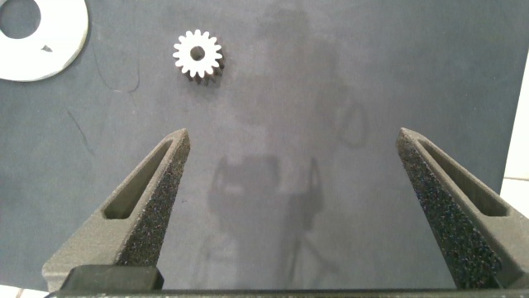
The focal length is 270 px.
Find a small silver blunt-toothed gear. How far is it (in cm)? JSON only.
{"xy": [199, 56], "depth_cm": 29.8}
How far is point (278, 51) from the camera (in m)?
0.313
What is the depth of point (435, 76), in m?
0.325
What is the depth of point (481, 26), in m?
0.330
